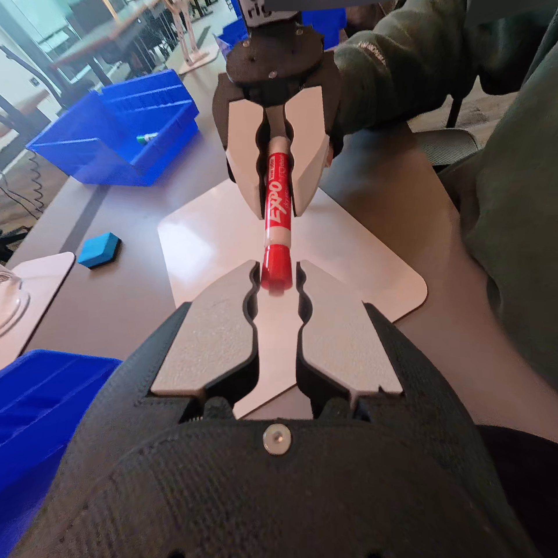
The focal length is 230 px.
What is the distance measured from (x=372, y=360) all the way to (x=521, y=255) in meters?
0.164

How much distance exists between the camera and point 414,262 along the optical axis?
0.723 feet

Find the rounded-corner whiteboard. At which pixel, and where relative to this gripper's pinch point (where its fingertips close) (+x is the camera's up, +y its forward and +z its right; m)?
[211,241], offset (0.042, 0.175, -0.092)

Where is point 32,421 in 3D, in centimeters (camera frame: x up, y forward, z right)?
(-11.9, 19.6, -20.6)

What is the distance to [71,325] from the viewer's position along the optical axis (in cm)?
32.0

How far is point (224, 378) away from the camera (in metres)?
0.066

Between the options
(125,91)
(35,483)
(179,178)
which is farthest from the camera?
(125,91)

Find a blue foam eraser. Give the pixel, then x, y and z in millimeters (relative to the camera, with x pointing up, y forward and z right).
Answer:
[99, 250], at (44, 356, -272)

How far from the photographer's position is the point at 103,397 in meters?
0.061

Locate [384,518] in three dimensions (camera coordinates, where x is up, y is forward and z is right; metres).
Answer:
(-0.041, 0.040, 0.018)

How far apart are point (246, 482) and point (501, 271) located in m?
0.209

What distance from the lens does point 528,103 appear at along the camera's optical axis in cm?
17.6

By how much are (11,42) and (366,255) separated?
23.064 feet

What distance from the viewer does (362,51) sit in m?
0.252

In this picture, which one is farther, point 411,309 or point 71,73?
point 71,73

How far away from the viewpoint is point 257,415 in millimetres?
195

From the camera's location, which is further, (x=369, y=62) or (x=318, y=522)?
(x=369, y=62)

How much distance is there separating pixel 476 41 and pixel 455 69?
0.083ft

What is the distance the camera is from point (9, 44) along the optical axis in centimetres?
388.5
